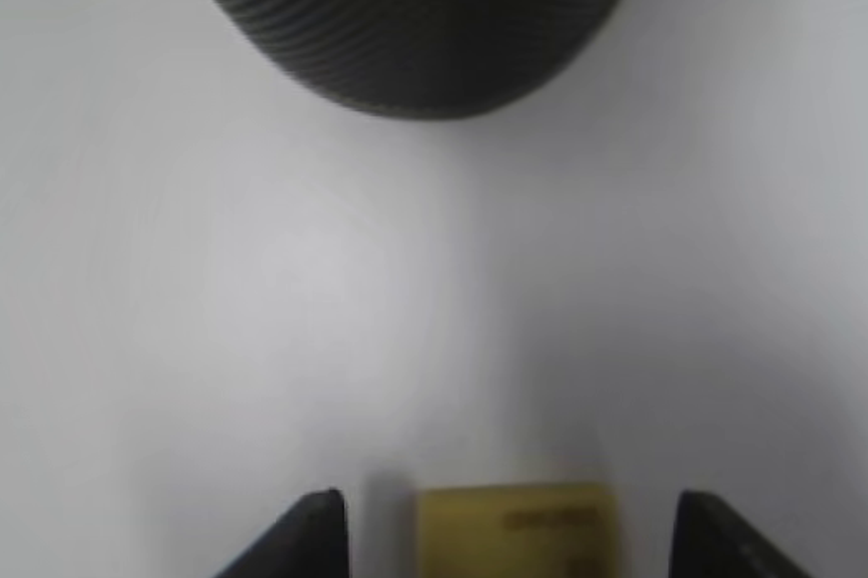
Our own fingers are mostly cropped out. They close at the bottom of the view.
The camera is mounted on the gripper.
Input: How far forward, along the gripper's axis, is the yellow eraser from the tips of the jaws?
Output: 1.6 centimetres
